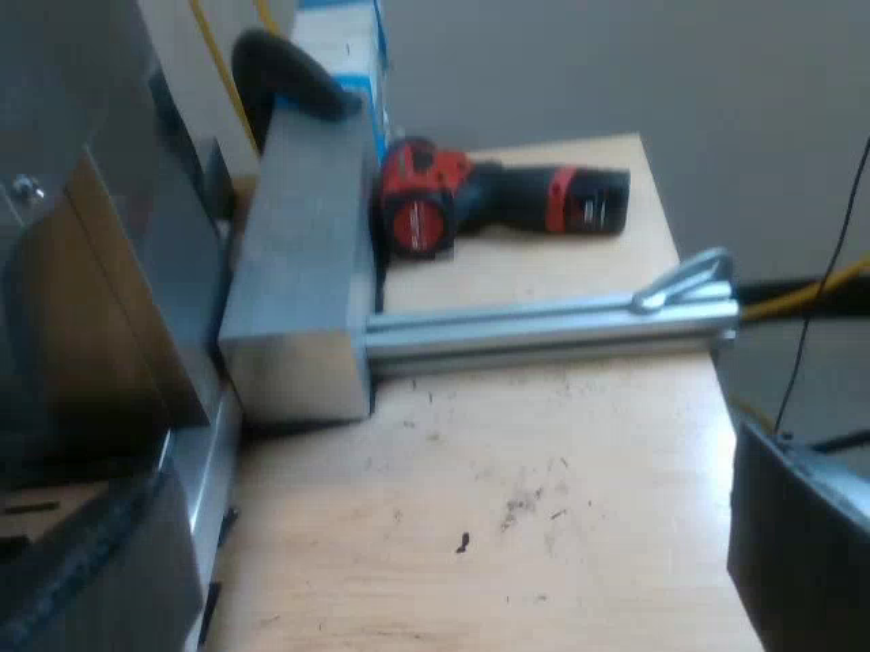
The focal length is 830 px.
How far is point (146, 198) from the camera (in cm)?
41.8
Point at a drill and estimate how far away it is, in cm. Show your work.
Location: (437, 196)
Endpoints: (378, 192), (622, 230)
Apparent size = sqrt((622 - 378)^2 + (230 - 192)^2) = 247 px
Actual size ≈ 18.8 cm
Distance from the camera = focal length * actual size / apparent size = 830 * 18.8 / 247 = 63.2 cm
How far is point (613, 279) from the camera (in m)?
0.602
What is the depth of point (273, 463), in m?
0.514
